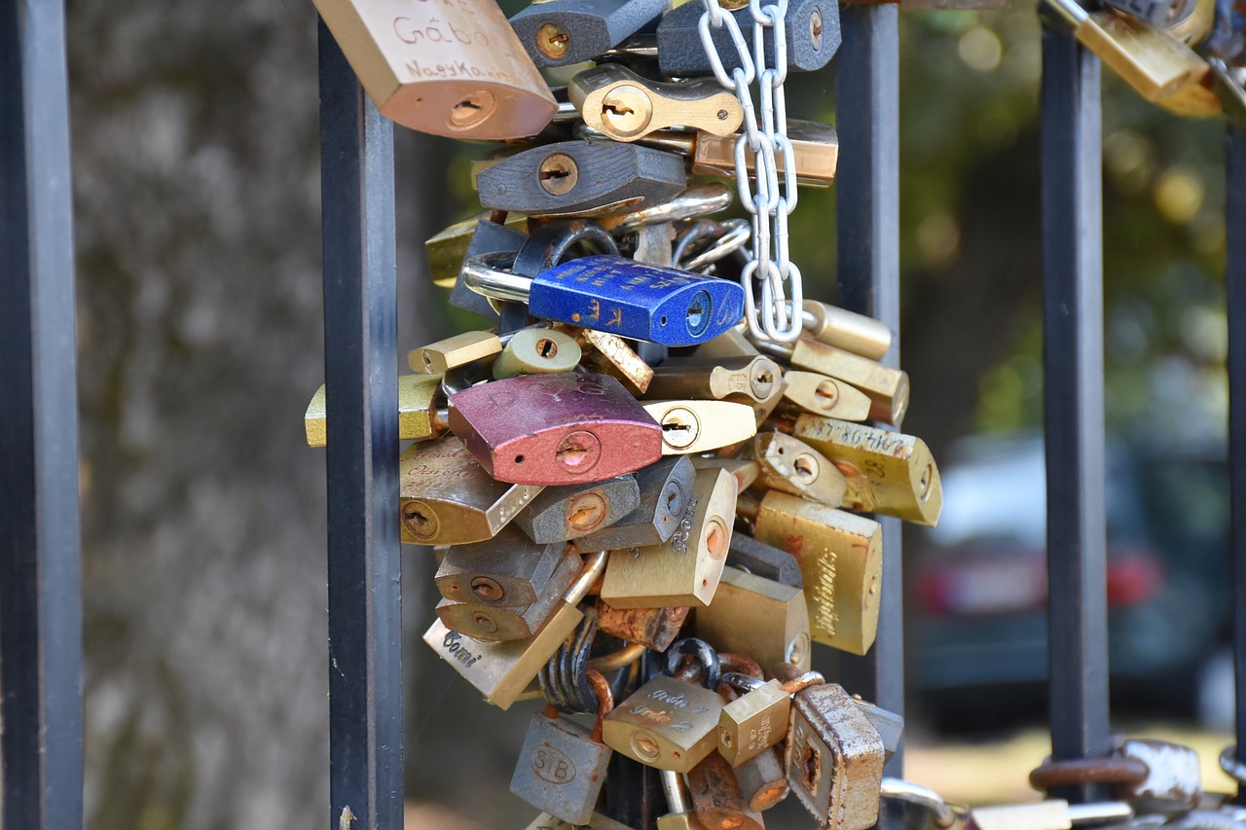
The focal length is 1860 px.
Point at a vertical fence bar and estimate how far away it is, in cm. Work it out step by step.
Pixel: (1072, 403)
Edge pixels: (1072, 35), (1078, 795)
Span in the image = √((1078 - 1072)² + (795 - 35)²) = 760 px
True span ≈ 19.9 cm
Distance from the camera = focal length × true span / span in the image = 1860 × 19.9 / 760 = 48.7 cm
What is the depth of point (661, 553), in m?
0.40
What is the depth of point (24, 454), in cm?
37.2
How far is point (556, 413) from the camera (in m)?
0.37
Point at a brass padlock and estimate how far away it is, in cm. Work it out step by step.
Pixel: (514, 655)
Edge pixels: (462, 675), (604, 567)
Span in the image = √((604 - 462)² + (675 - 567)²) = 178 px
True span ≈ 3.9 cm
Distance from the camera = focal length × true span / span in the image = 1860 × 3.9 / 178 = 40.8 cm
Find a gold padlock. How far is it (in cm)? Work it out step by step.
Pixel: (826, 563)
Edge pixels: (773, 489), (875, 635)
Span in the image = √((875 - 773)² + (635 - 489)²) = 178 px
True span ≈ 4.1 cm
Distance from the camera = focal length × true span / span in the image = 1860 × 4.1 / 178 = 42.8 cm
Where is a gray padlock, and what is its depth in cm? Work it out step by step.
Pixel: (565, 762)
Edge pixels: (546, 811), (597, 673)
Span in the image = √((597 - 546)² + (811 - 673)²) = 147 px
True span ≈ 3.3 cm
Distance from the camera = focal length × true span / span in the image = 1860 × 3.3 / 147 = 41.8 cm
